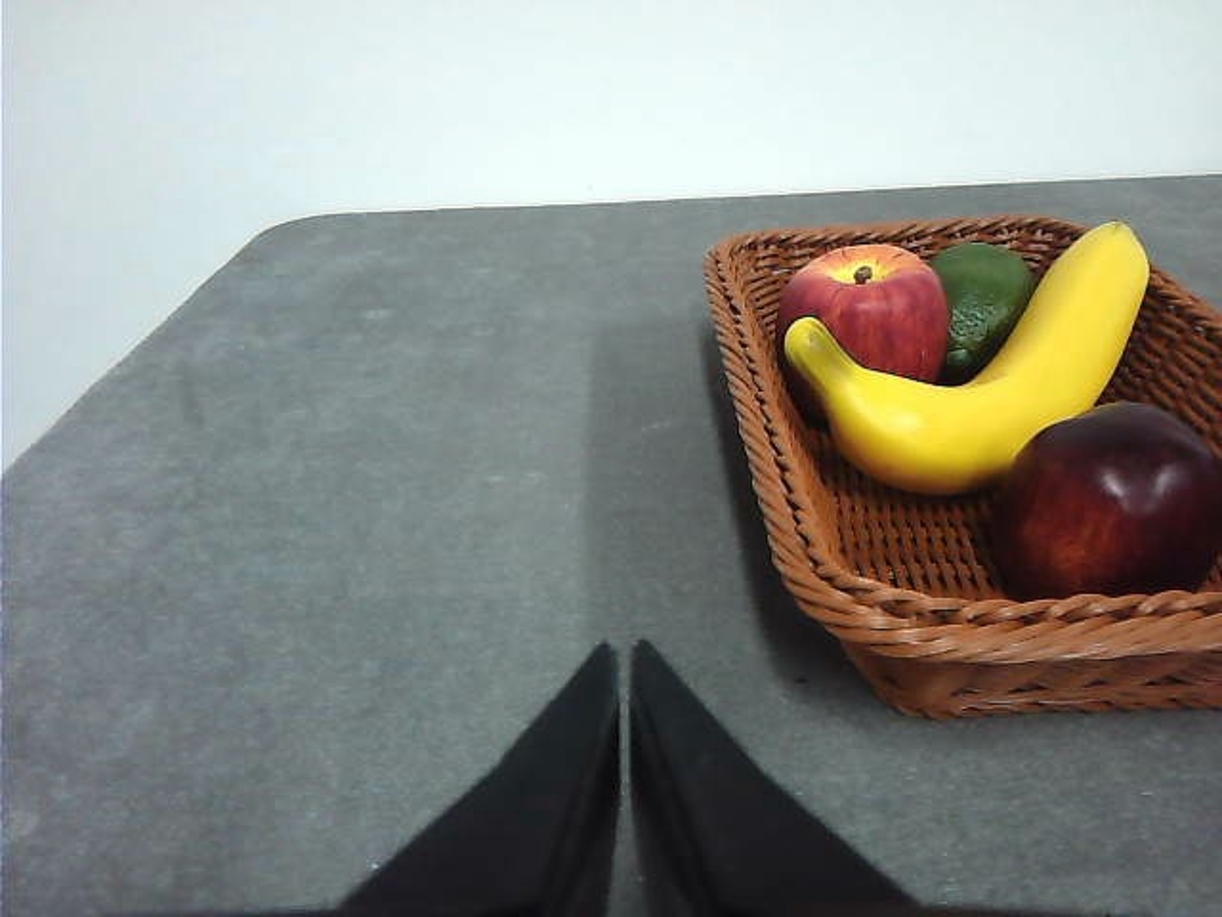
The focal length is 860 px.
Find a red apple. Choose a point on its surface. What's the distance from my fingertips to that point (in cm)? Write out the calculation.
Where the fingertips would meet: pixel (632, 668), depth ≈ 12.3 cm
Red apple: pixel (875, 295), depth ≈ 33.5 cm
Ahead = object depth - fingertip depth = 33.5 - 12.3 = 21.2 cm
Right of the fingertips ≈ 9.5 cm
Down from the fingertips ≈ -9.3 cm
Straight-line distance = √(ahead² + right² + down²) = √(21.2² + 9.5² + (-9.3)²) = 25.0 cm
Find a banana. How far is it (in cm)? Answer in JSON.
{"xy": [923, 438], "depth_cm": 29.6}
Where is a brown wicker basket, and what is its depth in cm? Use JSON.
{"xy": [884, 564], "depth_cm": 30.0}
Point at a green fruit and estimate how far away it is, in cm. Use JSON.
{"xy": [986, 277], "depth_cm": 38.0}
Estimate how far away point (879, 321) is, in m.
0.332
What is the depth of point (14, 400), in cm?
76.3
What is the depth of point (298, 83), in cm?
63.7
